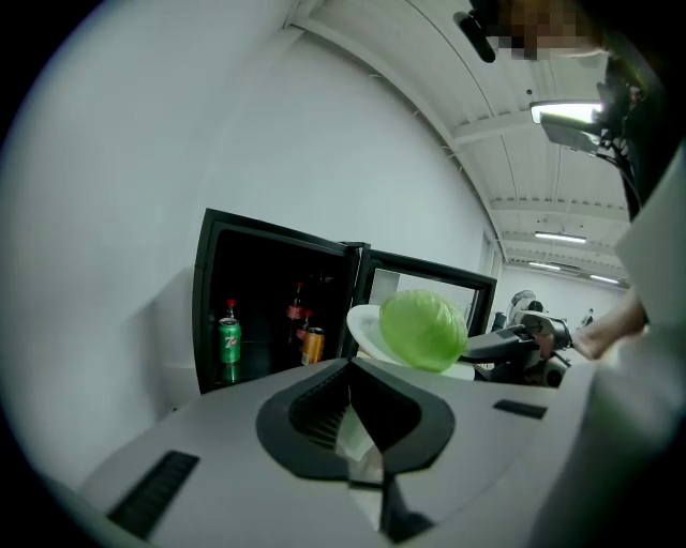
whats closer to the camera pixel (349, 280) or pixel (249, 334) Pixel (349, 280).
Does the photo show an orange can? Yes.
